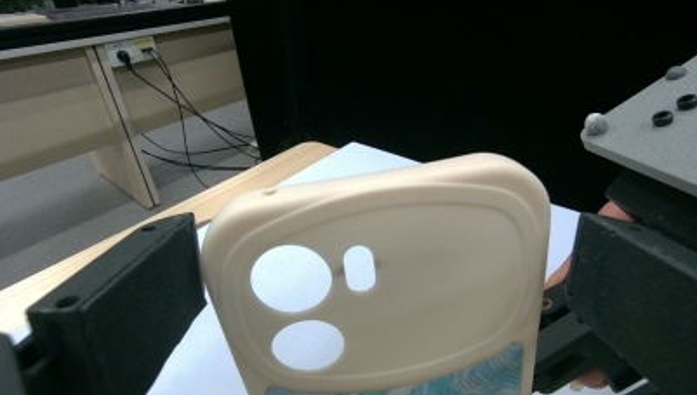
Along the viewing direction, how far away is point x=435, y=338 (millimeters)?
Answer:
Point x=435, y=338 lies at roughly 97 millimeters from the camera.
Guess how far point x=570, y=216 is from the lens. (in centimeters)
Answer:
In camera coordinates, point x=570, y=216 has a depth of 38.9 centimeters.
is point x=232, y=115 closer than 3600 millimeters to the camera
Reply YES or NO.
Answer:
YES
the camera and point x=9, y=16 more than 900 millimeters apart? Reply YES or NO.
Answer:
YES
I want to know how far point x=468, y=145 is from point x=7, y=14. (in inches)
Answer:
Going straight from point x=468, y=145 to point x=7, y=14 covers 63.4 inches.
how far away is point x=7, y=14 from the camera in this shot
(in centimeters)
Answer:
Along the camera's viewing axis, point x=7, y=14 is 131.7 centimeters out.
